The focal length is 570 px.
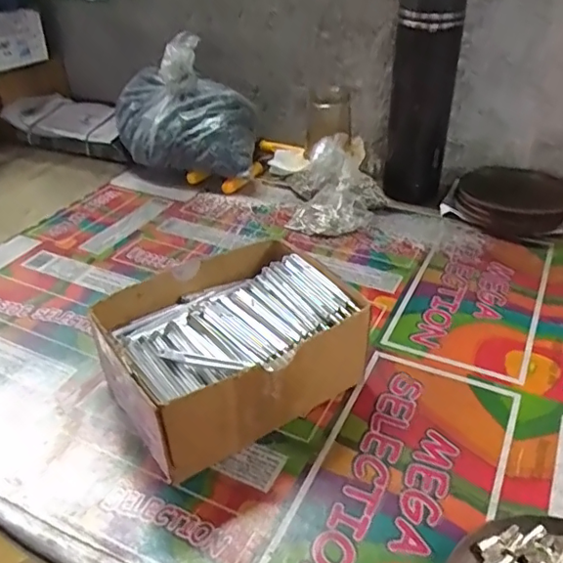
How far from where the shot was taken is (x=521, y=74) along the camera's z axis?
0.607 meters

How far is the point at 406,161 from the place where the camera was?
2.051ft

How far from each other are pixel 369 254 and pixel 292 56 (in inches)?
12.34

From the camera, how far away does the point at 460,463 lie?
1.180 feet

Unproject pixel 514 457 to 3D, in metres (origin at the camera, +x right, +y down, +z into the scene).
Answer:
(0.148, 0.112, 0.362)

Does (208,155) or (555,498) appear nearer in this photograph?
(555,498)

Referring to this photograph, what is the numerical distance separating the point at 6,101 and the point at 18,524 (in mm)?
607

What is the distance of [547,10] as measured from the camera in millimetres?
570

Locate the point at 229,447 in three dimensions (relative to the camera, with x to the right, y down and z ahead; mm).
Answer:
(-33, 105, 360)

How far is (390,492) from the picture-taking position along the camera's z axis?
345 mm

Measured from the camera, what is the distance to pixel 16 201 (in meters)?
0.627

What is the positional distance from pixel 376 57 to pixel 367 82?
0.033 metres

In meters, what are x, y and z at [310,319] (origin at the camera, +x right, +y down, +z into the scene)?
(0.020, 0.026, 0.387)

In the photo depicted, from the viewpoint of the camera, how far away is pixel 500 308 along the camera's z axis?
489 millimetres

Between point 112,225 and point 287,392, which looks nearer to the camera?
point 287,392

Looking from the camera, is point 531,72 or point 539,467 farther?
point 531,72

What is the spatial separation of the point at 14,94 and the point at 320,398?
618 millimetres

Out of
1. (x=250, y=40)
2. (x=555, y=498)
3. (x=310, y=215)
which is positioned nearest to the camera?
(x=555, y=498)

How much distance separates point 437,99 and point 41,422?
48.1cm

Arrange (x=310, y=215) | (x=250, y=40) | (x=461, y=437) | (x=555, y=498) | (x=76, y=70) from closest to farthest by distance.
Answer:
(x=555, y=498) < (x=461, y=437) < (x=310, y=215) < (x=250, y=40) < (x=76, y=70)

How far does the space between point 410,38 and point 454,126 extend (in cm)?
13.2

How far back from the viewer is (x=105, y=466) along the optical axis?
0.358 metres

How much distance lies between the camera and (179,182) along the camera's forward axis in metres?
0.692
